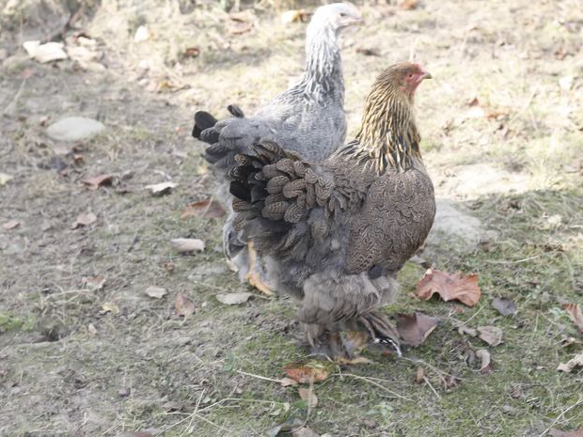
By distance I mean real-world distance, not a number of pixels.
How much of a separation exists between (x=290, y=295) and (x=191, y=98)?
329 cm

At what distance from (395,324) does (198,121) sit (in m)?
1.64

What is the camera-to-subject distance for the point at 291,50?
7043 mm

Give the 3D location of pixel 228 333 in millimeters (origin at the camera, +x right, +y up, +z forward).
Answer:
(-352, -637, 4085)

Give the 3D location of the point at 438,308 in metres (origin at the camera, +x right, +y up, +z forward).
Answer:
(0.84, -0.51, 4.18)

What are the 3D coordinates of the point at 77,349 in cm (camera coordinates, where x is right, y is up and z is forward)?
(-117, -72, 403)

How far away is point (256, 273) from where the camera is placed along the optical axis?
451 cm

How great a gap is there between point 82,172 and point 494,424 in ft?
12.3

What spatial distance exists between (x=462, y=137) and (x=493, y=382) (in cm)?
258

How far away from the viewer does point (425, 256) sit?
4583mm

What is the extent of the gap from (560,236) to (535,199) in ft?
1.25

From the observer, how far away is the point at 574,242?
4.52 m

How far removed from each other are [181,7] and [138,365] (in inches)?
181

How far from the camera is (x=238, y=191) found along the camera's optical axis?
11.1ft

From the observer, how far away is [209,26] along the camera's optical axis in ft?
23.9

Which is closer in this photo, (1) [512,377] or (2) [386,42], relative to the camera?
(1) [512,377]

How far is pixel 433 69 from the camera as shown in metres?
6.57

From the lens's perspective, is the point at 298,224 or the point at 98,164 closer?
the point at 298,224

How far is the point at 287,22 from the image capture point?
7.44m

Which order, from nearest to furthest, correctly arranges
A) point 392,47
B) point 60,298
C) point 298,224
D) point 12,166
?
1. point 298,224
2. point 60,298
3. point 12,166
4. point 392,47

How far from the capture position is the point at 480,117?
19.3ft

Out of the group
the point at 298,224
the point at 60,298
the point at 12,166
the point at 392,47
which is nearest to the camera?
the point at 298,224

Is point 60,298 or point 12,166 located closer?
point 60,298
